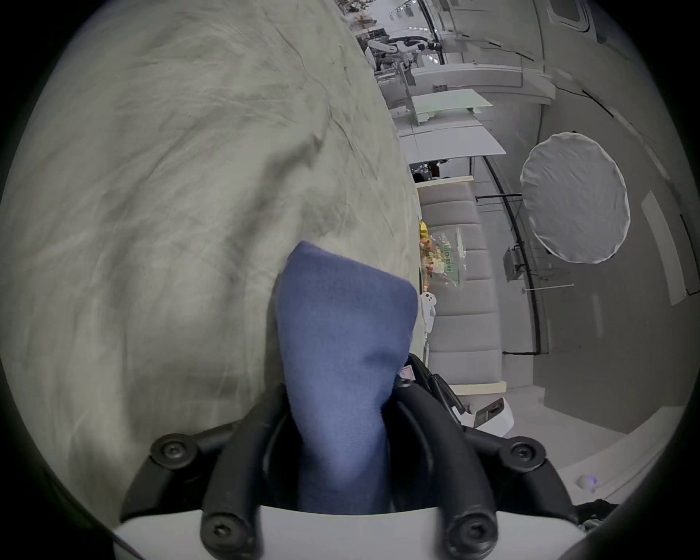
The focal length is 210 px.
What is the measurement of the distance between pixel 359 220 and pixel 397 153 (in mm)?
578

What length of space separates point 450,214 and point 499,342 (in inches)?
27.50

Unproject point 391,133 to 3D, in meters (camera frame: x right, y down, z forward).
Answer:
(0.133, -0.475, 0.553)

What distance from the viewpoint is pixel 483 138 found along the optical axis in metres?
2.133

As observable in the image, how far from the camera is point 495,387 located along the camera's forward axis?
0.656m

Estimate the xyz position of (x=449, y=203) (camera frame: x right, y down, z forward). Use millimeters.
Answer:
(558, -434, 1030)

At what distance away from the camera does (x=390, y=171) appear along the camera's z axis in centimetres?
40.8

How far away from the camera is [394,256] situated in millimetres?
339

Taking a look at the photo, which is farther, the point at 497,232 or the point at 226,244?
the point at 497,232

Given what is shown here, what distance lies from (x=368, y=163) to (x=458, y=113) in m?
4.275

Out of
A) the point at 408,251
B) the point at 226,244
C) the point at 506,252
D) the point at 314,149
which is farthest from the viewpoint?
the point at 506,252

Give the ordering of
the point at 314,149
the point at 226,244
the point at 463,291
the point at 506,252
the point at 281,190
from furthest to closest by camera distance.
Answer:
the point at 506,252 > the point at 463,291 > the point at 314,149 > the point at 281,190 > the point at 226,244

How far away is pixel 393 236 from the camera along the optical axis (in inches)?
13.83

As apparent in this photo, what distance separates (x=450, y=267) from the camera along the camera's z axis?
76.6 centimetres

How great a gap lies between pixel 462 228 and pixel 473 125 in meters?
3.022

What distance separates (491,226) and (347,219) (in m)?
8.414

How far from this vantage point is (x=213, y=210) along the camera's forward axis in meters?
0.060

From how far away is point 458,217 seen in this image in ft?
3.225

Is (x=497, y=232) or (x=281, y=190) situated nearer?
(x=281, y=190)

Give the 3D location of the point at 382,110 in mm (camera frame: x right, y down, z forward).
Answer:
(101, -527, 495)

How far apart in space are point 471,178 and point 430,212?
39.7 centimetres

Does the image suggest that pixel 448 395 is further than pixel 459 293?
No

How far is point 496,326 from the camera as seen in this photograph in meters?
0.760
